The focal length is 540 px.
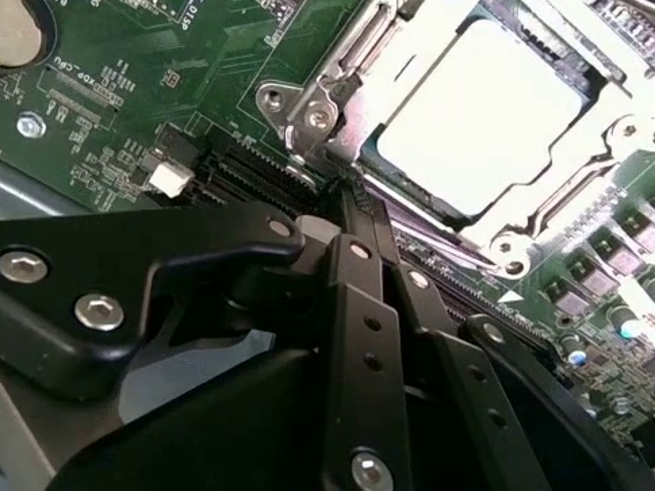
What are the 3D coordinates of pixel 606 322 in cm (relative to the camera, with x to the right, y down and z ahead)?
(9.8, 2.7, 19.0)

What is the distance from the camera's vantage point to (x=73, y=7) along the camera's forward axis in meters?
0.135

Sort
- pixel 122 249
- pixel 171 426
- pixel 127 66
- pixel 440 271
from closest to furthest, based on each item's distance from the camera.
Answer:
pixel 171 426 < pixel 122 249 < pixel 127 66 < pixel 440 271

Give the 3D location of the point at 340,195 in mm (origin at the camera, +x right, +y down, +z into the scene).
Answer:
(4, -14, 149)

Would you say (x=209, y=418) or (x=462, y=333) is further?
(x=462, y=333)

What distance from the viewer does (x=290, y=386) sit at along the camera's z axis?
0.083 m

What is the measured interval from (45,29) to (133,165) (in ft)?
0.139

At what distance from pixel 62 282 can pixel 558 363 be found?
0.167 meters

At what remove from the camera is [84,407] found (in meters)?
0.072

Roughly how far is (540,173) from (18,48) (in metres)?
0.144

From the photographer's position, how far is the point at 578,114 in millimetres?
144

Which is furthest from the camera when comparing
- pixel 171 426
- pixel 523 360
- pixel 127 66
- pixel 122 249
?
pixel 127 66

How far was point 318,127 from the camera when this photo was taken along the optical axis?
0.146 m

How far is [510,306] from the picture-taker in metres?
0.186

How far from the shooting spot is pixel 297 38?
13.9 cm

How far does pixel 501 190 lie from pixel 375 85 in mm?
48

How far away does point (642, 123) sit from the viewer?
14.7cm

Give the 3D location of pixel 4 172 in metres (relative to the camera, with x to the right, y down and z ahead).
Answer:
(-0.096, -0.022, 0.156)

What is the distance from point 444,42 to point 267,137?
0.177 feet

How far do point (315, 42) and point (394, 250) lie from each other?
58 mm

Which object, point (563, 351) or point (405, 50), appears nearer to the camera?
point (405, 50)

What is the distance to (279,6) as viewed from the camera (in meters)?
0.135

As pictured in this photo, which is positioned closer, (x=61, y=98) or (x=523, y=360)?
(x=523, y=360)
